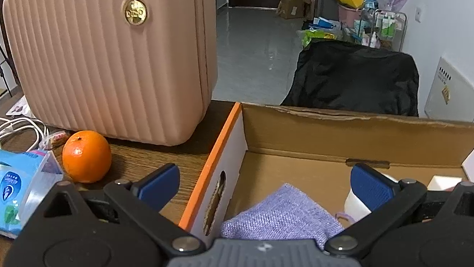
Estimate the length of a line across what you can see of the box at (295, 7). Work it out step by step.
True size: about 41.6 cm
Edge pixels: (277, 7), (305, 7)
Size in the image = 305 - 277 = 28 px
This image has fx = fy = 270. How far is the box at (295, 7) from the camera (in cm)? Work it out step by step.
Depth = focal length * true size / size in the image = 270 * 41.6 / 28 = 401.1 cm
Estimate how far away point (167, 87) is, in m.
0.266
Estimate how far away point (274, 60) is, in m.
2.616
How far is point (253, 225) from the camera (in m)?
0.197
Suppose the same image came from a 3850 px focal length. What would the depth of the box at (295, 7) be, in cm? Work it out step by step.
Depth = focal length * true size / size in the image = 3850 * 41.6 / 28 = 5720.0 cm
